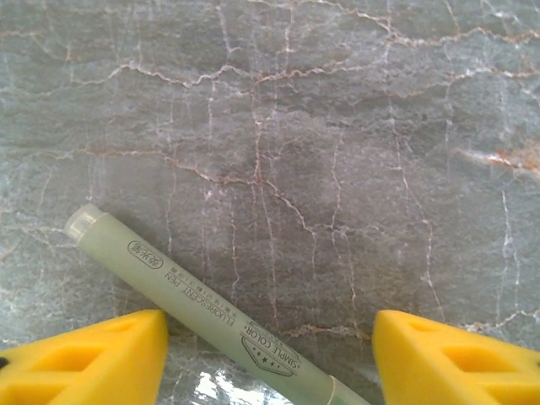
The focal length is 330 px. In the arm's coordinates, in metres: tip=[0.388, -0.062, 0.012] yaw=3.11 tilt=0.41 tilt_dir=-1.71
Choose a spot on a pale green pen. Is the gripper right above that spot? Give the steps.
Pale green pen: pixel (195, 299)
Spot straight below the gripper: (270, 326)
Offset right in the picture: about -0.019 m
Offset up in the picture: about 0.010 m
Picture right, in the arm's axes = (cos(yaw), sin(yaw)) = (cos(3.11), sin(3.11)) = (-1.000, 0.032)
Picture up, in the arm's axes = (-sin(yaw), cos(yaw)) = (-0.032, -1.000)
Move = offset right * picture right + offset up * picture up = -0.019 * (-1.000, 0.032) + 0.010 * (-0.032, -1.000) = (0.019, -0.011) m
Target = tip + move = (0.388, -0.062) + (0.019, -0.011) = (0.407, -0.073) m
Distance to move = sqrt(0.019^2 + (-0.011)^2) = 0.022 m
Lined up (within 0.02 m)? 0.022 >= 0.02, so no
